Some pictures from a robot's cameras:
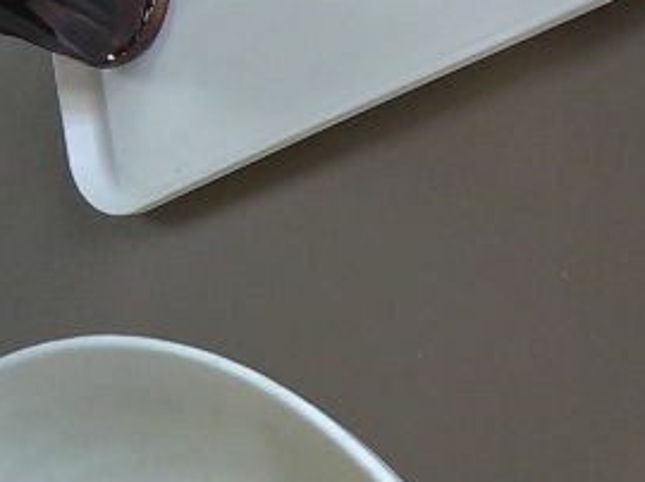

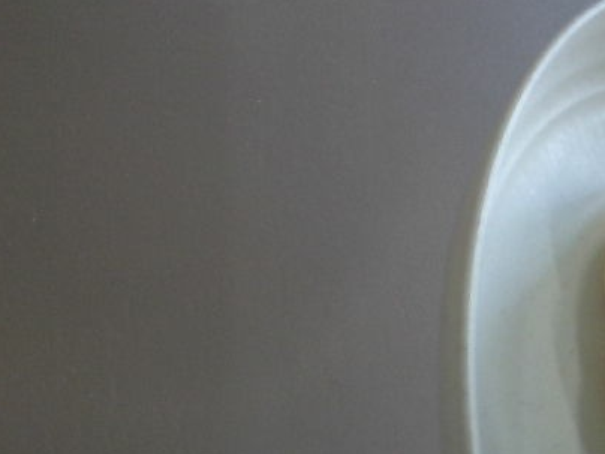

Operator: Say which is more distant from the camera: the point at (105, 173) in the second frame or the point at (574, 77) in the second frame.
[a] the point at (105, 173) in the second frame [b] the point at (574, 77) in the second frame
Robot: a
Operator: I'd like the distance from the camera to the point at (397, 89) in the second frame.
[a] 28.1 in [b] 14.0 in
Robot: b
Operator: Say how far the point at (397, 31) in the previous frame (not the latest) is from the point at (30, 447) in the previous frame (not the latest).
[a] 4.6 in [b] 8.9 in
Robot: b
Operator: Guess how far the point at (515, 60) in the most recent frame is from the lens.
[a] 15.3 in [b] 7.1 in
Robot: a
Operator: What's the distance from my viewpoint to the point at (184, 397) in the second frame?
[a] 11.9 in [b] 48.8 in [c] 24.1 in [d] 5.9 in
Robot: a
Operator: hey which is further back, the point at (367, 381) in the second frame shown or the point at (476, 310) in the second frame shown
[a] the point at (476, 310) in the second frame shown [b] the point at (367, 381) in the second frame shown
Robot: b
